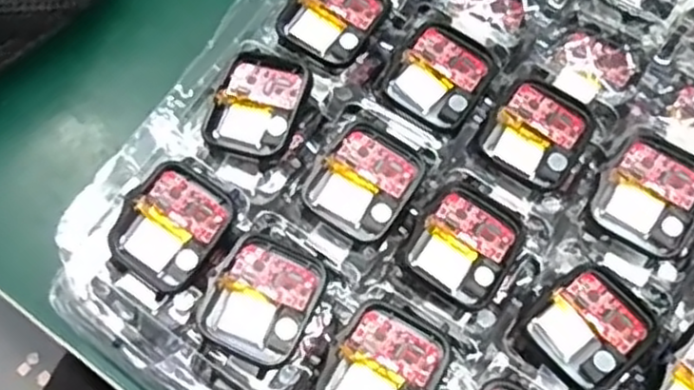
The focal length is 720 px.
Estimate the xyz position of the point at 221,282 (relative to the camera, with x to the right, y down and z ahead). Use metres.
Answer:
(-0.045, 0.032, 0.258)

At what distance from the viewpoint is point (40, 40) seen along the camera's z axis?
0.36 m

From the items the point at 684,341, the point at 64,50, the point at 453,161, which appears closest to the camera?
the point at 684,341

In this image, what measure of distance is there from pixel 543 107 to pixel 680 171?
57 millimetres

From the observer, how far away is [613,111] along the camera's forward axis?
29.9 centimetres

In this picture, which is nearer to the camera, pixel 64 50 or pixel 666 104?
pixel 666 104

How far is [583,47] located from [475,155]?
71mm

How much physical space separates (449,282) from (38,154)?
0.769ft

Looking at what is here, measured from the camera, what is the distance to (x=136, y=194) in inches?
10.56

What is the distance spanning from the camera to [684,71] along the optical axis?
0.982 feet

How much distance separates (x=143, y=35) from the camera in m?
0.38

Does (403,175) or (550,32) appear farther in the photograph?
(550,32)

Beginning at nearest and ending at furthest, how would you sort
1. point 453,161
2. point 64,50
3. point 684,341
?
point 684,341 → point 453,161 → point 64,50

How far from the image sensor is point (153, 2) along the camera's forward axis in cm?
38.1

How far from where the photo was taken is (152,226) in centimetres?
27.0

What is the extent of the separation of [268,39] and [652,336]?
0.19 m

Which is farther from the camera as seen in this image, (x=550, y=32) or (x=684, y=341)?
(x=550, y=32)

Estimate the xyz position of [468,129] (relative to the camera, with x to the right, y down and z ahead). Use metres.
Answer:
(0.048, -0.026, 0.286)

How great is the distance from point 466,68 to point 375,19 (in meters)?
0.04

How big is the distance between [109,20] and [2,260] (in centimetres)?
13.7

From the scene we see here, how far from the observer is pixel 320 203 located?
0.901ft

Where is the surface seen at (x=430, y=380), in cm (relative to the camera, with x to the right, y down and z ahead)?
(2.9, 6.3, 24.6)

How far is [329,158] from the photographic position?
0.28 metres
